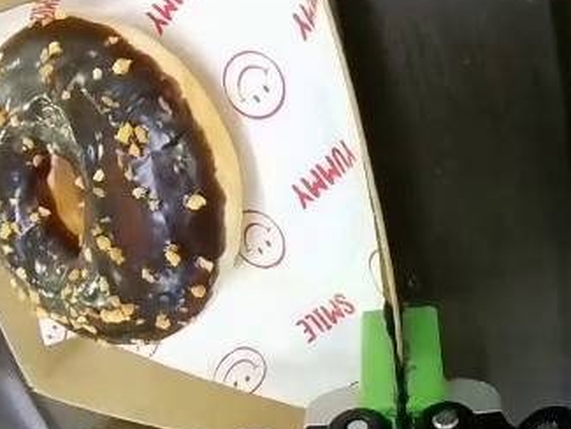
Query: Give a pixel on the liner, and its distance along the optical axis in millimeters.
Result: (x=296, y=87), 150 millimeters
Query: From this vantage point, how far off is the chocolate donut located at (x=102, y=183), in millimeters? A rough figure will do.
Result: ~150 millimeters
